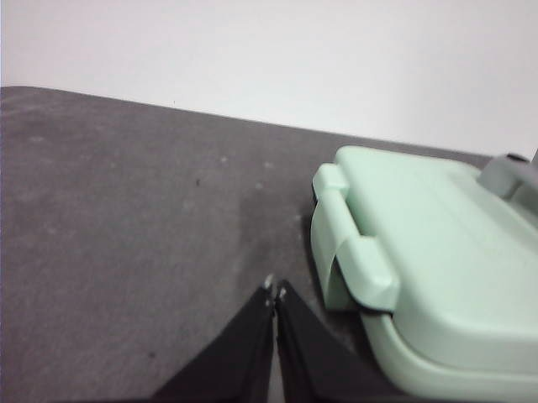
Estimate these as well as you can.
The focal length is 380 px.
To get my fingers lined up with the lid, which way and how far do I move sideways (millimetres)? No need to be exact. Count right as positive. 115
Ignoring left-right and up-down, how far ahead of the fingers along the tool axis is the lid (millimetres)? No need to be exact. 111
